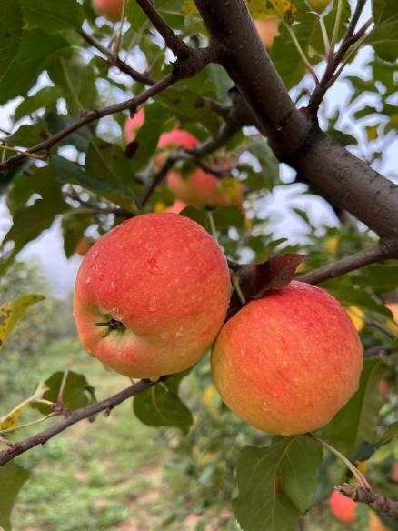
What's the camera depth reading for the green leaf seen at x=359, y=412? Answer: Approximately 44.6cm
